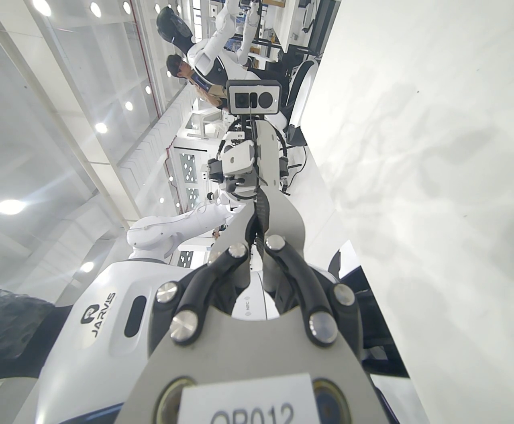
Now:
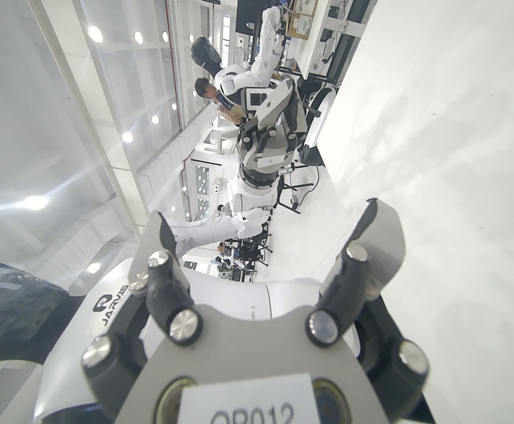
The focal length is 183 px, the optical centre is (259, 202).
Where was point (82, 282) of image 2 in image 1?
[78, 281]
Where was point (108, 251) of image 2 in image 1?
[100, 248]
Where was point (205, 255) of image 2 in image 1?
[201, 244]
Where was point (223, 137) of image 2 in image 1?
[205, 120]
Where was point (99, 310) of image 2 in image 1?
[87, 322]
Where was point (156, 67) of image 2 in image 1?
[121, 45]
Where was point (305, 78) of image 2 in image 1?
[285, 51]
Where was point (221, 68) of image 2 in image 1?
[193, 43]
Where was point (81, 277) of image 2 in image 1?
[76, 277]
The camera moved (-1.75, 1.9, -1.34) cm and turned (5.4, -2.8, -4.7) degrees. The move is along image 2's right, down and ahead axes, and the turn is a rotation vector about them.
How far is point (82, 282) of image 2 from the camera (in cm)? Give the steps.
In image 1: (78, 281)
Lens distortion: too large to triangulate
Depth by eye: about 364.2 cm
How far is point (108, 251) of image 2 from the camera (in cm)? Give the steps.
In image 1: (100, 248)
Lens distortion: too large to triangulate
Depth by eye: about 417.3 cm
